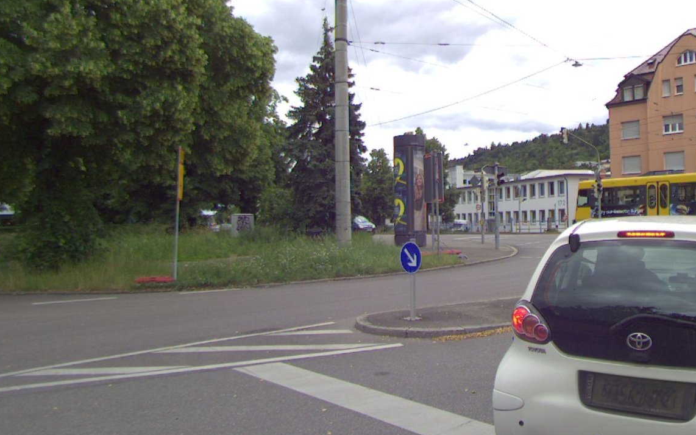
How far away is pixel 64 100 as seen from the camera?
15645 mm

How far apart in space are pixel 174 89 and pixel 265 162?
23033 mm

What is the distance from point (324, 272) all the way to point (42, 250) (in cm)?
752

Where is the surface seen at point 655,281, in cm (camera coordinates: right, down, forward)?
(202, 41, 372)

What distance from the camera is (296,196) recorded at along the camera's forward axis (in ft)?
107

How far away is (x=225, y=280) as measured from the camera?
52.4ft

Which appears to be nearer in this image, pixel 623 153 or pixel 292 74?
pixel 292 74

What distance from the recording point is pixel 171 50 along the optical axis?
1591cm

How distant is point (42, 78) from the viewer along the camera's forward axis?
16.7m

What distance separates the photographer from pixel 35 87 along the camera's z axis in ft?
60.0

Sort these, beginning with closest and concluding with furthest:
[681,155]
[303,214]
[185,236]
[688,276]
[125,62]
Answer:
[688,276], [125,62], [185,236], [303,214], [681,155]

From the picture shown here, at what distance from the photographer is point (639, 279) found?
3.75 m

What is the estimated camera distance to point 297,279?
1590cm

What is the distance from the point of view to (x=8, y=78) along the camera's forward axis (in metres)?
16.3

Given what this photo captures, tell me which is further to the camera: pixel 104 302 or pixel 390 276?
pixel 390 276

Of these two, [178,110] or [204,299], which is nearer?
[204,299]

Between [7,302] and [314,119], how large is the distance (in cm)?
2126

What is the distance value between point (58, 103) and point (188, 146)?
4652mm

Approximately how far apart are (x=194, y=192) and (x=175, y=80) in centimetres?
2150

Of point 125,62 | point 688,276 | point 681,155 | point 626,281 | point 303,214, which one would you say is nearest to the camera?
point 688,276

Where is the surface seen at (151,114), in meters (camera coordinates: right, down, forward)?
(-4.98, -2.57, 16.34)

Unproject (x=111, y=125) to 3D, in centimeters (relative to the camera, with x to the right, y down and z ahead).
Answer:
(-615, -237, 1694)

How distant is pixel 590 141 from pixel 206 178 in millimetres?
23257
